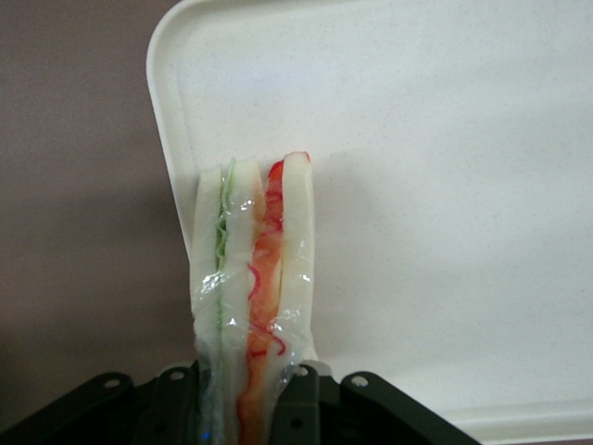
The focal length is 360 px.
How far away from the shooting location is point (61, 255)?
0.706 ft

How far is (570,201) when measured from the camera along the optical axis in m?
0.19

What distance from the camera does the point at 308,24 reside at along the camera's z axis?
0.17 metres

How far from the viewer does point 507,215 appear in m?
0.20

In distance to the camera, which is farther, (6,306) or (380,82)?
(6,306)

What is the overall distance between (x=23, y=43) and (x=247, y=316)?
18.4cm

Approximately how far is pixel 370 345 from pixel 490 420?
96mm

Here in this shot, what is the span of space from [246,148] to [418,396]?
186 millimetres

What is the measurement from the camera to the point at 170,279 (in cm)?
21.6

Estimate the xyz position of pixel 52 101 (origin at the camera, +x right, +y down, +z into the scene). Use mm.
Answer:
(-132, -67, 191)

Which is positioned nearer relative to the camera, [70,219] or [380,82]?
[380,82]

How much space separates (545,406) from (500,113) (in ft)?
0.60

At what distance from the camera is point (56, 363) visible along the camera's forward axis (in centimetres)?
23.6

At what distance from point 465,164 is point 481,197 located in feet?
0.07

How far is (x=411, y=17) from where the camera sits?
6.78 inches

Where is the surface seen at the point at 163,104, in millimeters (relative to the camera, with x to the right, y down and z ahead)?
(-70, -63, 184)

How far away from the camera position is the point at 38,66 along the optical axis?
18.7 cm

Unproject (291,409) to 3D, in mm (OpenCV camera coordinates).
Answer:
(-2, 47, 92)

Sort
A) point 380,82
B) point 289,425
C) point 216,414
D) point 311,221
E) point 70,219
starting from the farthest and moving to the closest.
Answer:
point 70,219
point 380,82
point 311,221
point 216,414
point 289,425

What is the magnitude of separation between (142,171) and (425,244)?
0.16m

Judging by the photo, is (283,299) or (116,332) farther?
(116,332)

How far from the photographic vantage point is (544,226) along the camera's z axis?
0.644 feet

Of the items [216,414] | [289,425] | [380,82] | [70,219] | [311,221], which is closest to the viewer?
[289,425]
